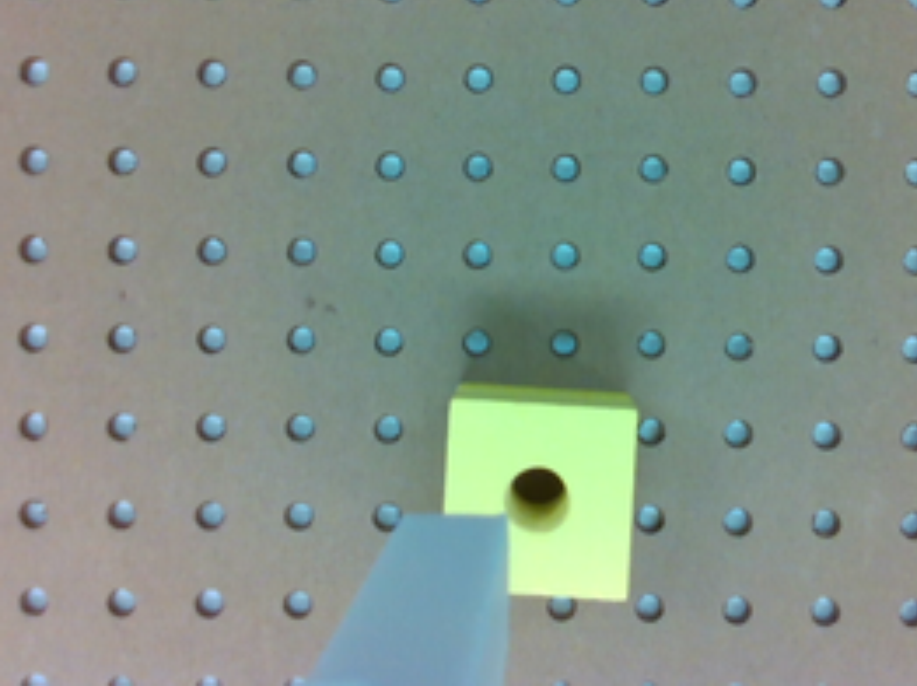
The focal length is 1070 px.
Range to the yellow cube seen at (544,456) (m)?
Roughly 0.279m from the viewpoint.
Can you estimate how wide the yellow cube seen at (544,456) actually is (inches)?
Looks like 1.9in.
